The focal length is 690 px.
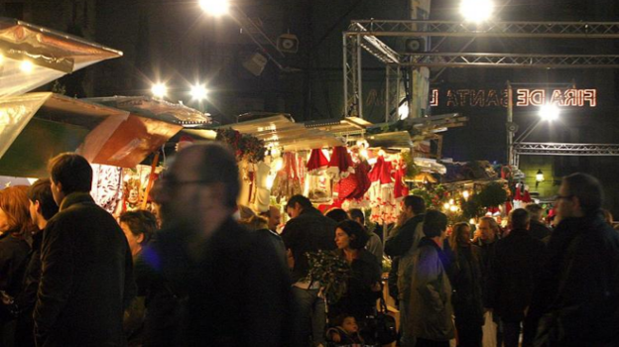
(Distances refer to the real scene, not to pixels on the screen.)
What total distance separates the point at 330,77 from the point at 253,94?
2653 millimetres

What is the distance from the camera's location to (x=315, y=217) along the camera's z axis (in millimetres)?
8922

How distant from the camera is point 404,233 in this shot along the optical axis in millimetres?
9430

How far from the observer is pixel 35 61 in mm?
5289

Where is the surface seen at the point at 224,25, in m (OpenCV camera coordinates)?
(-2.75, -4.81, 22.22)

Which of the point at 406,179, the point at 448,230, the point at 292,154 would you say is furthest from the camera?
the point at 448,230

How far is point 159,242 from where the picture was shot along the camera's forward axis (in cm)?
290

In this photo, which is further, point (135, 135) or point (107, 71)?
point (107, 71)

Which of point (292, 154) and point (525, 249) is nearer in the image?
point (525, 249)

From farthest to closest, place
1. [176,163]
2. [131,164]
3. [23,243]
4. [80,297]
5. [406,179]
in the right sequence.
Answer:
1. [406,179]
2. [131,164]
3. [23,243]
4. [80,297]
5. [176,163]

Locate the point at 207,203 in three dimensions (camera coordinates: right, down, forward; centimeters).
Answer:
(-42, 13, 284)

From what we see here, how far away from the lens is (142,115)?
8.02m

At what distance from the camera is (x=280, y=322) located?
9.49 feet

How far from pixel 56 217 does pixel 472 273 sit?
5.92 m

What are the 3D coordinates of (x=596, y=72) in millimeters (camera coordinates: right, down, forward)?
(17767, -6229, 42406)

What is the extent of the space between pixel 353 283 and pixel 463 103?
3208 centimetres

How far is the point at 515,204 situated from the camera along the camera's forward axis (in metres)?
25.9

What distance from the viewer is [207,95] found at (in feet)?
74.0

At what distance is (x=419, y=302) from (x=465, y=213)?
1119cm

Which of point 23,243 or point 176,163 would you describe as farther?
point 23,243

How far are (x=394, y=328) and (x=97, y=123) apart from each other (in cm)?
402

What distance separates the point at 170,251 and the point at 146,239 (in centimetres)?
363

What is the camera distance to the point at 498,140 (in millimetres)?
41719
